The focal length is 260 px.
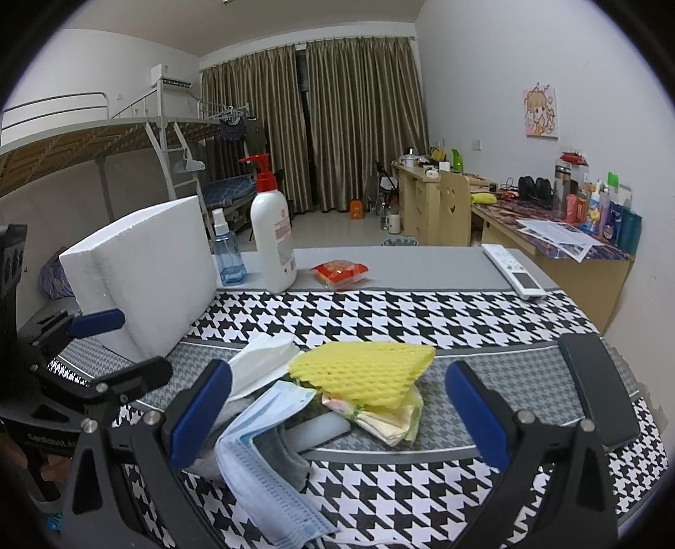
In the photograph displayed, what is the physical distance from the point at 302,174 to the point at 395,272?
3.60 m

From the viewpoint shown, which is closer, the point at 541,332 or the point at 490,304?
the point at 541,332

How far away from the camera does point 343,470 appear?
157mm

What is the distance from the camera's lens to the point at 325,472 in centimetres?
15.7

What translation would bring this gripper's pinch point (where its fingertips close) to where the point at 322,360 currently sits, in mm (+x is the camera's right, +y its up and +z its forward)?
(-13, -24, 79)

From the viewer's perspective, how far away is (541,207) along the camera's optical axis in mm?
844

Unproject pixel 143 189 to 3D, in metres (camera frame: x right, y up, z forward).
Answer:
(-2.281, 1.151, 2.238)

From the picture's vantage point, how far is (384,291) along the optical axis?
1.208 ft

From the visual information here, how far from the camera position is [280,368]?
22.1 cm

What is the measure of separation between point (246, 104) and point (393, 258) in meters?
4.00

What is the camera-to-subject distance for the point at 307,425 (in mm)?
185

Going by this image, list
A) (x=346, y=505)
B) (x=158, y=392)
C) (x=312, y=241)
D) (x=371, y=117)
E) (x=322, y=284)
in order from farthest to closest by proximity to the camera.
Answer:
(x=371, y=117)
(x=312, y=241)
(x=322, y=284)
(x=158, y=392)
(x=346, y=505)

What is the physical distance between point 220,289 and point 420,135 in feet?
12.26

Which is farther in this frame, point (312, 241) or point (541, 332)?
point (312, 241)

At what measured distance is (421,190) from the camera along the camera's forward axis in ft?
5.65

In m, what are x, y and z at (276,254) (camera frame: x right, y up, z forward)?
(-0.086, 0.047, 0.353)

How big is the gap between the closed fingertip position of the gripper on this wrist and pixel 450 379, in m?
0.06

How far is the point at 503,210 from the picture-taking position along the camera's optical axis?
0.77m

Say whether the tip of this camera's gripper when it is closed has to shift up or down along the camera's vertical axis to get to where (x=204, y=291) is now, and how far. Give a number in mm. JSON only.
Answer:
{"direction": "up", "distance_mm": 31}

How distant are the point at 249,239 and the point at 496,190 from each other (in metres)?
2.67

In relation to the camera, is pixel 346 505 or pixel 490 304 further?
pixel 490 304

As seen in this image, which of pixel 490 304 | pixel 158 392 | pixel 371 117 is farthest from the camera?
pixel 371 117

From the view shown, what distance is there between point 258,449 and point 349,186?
3.81 m

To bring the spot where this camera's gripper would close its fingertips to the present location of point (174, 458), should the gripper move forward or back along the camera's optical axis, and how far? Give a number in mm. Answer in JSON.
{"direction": "back", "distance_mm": 76}

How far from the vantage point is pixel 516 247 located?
612 millimetres

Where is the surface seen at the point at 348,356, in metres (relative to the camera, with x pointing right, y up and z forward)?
(0.009, -0.055, 0.203)

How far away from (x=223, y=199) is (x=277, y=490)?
11.028 ft
